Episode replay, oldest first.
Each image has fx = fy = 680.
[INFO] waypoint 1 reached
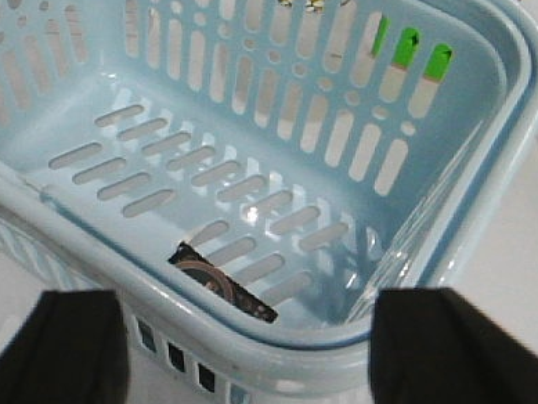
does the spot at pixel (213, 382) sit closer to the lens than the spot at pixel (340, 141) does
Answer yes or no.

yes

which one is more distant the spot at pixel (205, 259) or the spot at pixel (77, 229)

Farther: the spot at pixel (205, 259)

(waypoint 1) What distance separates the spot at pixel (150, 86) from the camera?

Estimated at 506 millimeters.

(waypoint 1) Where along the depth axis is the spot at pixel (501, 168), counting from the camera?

275 millimeters, roughly.

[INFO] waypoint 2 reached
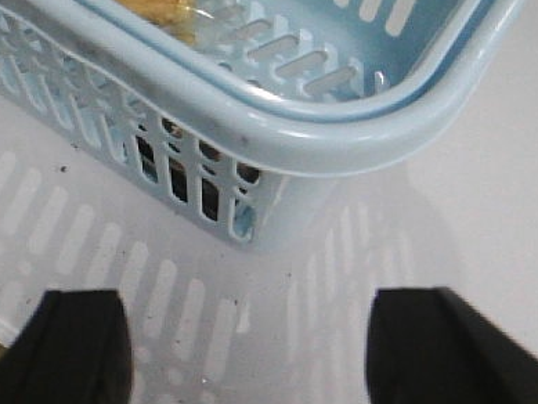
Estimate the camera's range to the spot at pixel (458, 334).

I'd estimate 100 millimeters.

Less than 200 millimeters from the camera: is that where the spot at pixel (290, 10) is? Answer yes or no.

no

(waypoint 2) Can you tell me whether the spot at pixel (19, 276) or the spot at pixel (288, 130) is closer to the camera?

Going with the spot at pixel (288, 130).

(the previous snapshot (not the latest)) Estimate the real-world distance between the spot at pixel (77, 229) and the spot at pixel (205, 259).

Around 202 millimeters, point to point.

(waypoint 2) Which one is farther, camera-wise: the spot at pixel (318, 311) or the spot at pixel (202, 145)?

Probably the spot at pixel (318, 311).

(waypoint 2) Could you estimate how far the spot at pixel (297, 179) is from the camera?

Maybe 266 millimeters.

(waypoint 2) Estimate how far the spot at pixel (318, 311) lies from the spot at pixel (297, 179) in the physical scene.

Around 131 millimeters, point to point.

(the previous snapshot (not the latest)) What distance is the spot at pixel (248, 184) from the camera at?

That's 475 millimeters.

